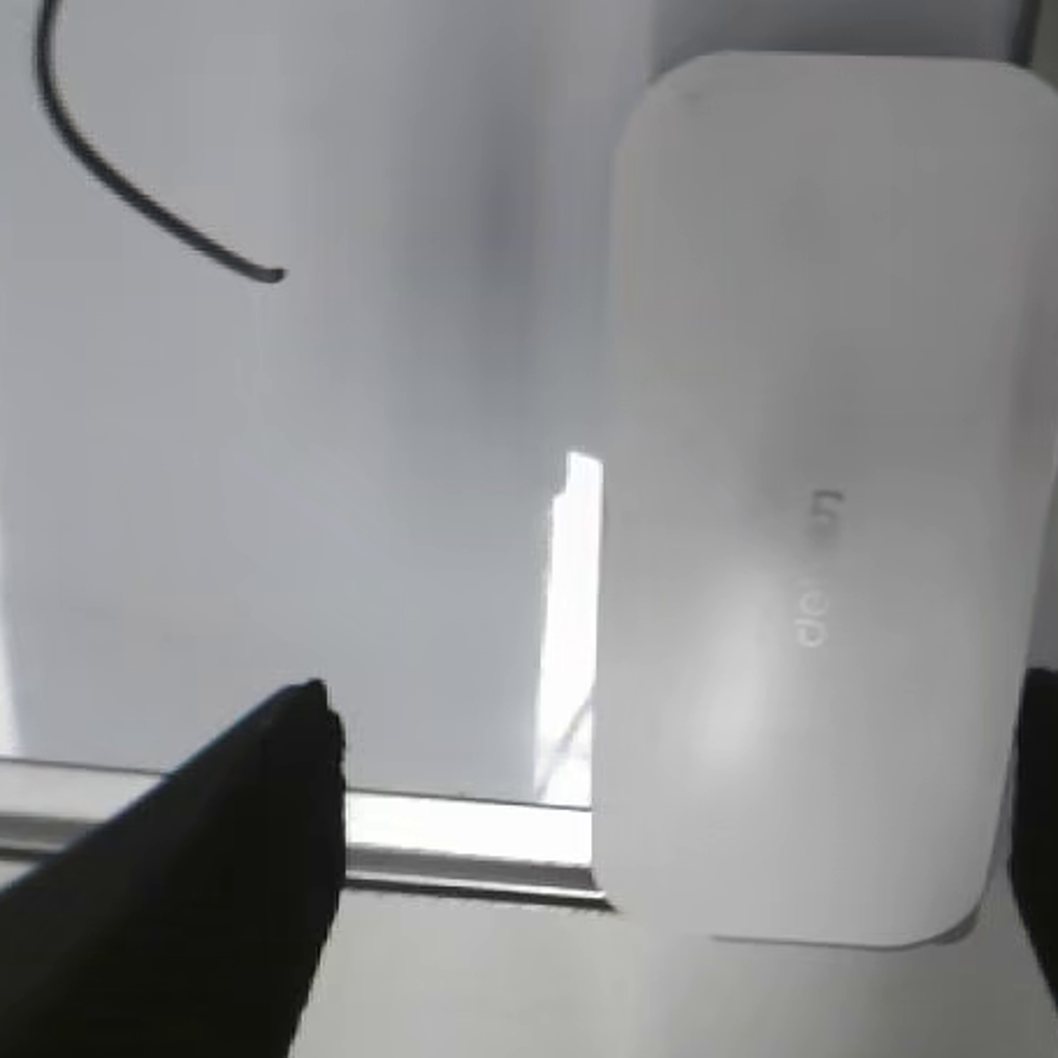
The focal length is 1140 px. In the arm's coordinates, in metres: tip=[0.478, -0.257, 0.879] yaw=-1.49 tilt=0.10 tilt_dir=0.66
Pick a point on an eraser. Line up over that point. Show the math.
Eraser: pixel (834, 490)
Where the gripper would land: (687, 570)
Error right in the picture ≈ 0.021 m
Error up in the picture ≈ 0.012 m
Picture right, in the arm's axes = (cos(yaw), sin(yaw)) = (cos(-1.49), sin(-1.49)) = (0.081, -0.997)
Picture up, in the arm's axes = (-sin(yaw), cos(yaw)) = (0.997, 0.081)
Move = error right × picture right + error up × picture up = 0.021 × (0.081, -0.997) + 0.012 × (0.997, 0.081) = (0.014, -0.020) m
Target = tip + move = (0.478, -0.257) + (0.014, -0.020) = (0.492, -0.277) m
Distance to move = √(0.014² + (-0.020)²) = 0.024 m
Lined up before the move (within 0.02 m)? 0.024 ≥ 0.02, so no
